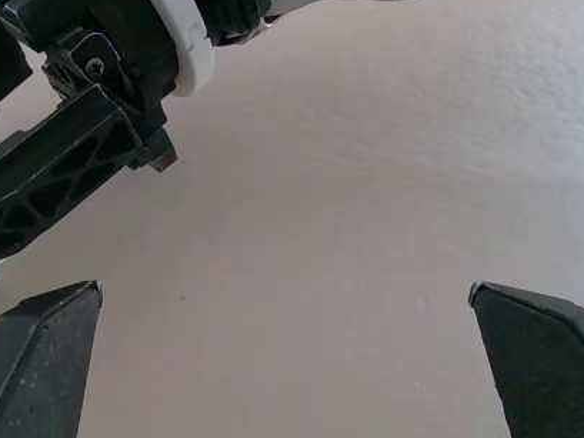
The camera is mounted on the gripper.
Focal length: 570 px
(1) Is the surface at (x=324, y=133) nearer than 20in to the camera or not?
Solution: yes
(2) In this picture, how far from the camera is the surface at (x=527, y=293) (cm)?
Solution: The surface at (x=527, y=293) sits about 9.8cm away.
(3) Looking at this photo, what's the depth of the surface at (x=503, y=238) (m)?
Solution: 0.232m or so.
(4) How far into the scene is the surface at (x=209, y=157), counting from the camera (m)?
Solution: Roughly 0.259m.
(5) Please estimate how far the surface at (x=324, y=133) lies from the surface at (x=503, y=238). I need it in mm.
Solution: ~94mm
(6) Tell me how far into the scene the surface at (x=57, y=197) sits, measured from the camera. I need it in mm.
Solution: Looks like 156mm.
